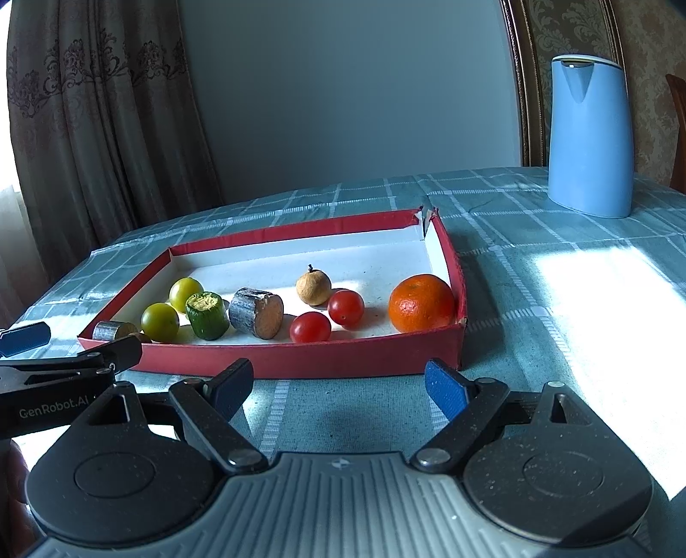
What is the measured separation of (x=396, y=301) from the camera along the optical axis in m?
0.203

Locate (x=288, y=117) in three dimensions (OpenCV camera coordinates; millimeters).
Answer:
(-186, -630, 1071)

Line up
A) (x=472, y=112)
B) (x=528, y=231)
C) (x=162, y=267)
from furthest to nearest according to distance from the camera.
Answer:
1. (x=472, y=112)
2. (x=162, y=267)
3. (x=528, y=231)

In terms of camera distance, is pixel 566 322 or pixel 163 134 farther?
pixel 163 134

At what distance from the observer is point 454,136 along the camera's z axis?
0.929 metres

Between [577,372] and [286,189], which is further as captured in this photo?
[286,189]

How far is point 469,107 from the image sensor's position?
85.5cm

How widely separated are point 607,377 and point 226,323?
277mm

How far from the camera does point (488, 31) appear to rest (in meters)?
0.685

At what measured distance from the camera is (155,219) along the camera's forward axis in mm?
982

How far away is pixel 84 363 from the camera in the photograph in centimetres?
11.3

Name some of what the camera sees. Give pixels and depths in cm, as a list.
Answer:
- green cucumber chunk (207, 315): 23.7 cm
- red tray (299, 363): 18.1 cm
- blue kettle (590, 137): 29.5 cm
- small tan fruit (314, 286): 25.4 cm

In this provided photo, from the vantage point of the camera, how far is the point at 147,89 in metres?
0.900

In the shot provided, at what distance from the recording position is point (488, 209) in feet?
1.271

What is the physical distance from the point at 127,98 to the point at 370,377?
46.10 inches

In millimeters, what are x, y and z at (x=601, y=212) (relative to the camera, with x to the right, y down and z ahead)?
(365, -104, 327)

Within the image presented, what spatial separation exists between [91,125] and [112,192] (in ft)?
0.789

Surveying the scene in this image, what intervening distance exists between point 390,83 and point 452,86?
8.06 inches
